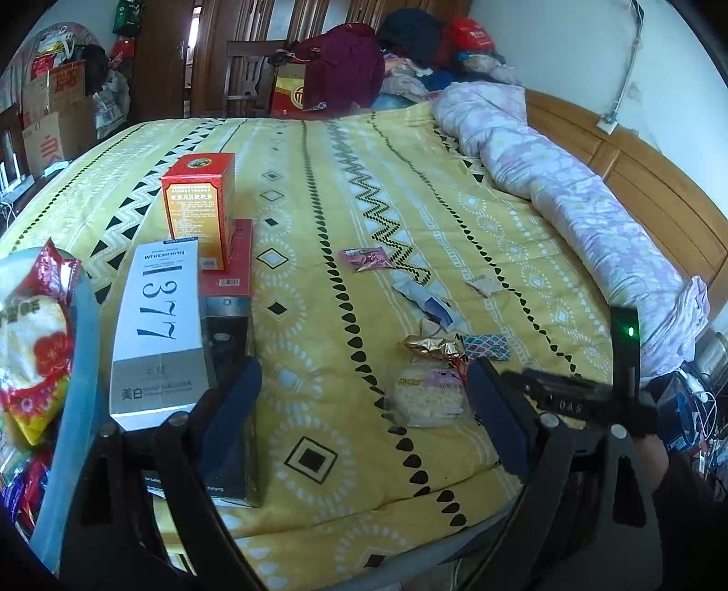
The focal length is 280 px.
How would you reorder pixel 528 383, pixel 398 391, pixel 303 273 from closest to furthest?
pixel 528 383 → pixel 398 391 → pixel 303 273

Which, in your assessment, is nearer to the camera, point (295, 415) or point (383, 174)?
point (295, 415)

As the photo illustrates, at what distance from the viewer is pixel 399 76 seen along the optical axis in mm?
1246

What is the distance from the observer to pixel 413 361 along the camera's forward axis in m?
0.321

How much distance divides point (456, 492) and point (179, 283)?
0.303m

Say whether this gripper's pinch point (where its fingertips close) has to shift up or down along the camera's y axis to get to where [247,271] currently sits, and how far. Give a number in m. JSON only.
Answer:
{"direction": "up", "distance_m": 0.058}

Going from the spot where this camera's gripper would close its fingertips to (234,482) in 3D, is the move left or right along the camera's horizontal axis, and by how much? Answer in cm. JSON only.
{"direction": "left", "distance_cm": 8.0}

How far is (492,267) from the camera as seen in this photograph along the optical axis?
1.684 ft

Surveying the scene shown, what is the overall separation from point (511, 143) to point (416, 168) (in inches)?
13.63

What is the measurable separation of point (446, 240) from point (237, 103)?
1.776m

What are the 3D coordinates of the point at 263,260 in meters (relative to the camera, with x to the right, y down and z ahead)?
(-0.140, -0.041, 0.389)

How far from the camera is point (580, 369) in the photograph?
33.7cm

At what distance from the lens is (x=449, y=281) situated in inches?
17.88

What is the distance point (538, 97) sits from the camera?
95.4cm

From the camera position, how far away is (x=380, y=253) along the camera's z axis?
0.467 metres

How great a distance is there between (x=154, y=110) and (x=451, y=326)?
2.635m

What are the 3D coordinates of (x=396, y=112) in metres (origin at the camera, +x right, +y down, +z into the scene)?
(0.178, -0.852, 1.155)

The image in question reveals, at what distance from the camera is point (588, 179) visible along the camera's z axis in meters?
0.587

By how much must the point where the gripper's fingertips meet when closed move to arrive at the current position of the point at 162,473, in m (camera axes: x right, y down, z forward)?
(-0.050, 0.012, -0.085)

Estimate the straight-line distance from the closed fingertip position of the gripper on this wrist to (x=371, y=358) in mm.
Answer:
194

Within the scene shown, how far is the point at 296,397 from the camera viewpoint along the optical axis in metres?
0.261

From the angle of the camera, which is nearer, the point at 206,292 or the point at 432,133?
the point at 206,292

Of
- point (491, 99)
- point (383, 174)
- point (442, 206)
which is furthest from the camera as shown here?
point (491, 99)

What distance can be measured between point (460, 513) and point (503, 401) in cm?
22.3

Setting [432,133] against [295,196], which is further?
[432,133]

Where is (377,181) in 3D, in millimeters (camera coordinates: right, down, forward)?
(46, -275, 677)

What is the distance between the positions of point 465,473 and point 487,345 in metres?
0.190
